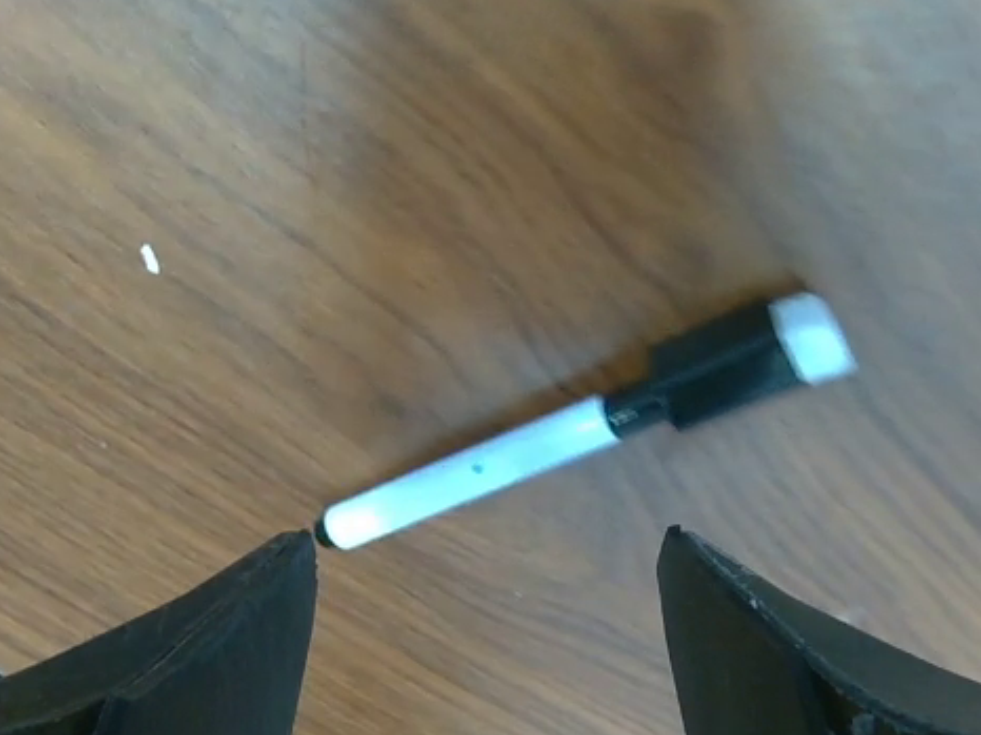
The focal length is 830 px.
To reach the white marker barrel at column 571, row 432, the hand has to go right.
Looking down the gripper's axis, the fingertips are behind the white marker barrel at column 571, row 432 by 1.6 cm.
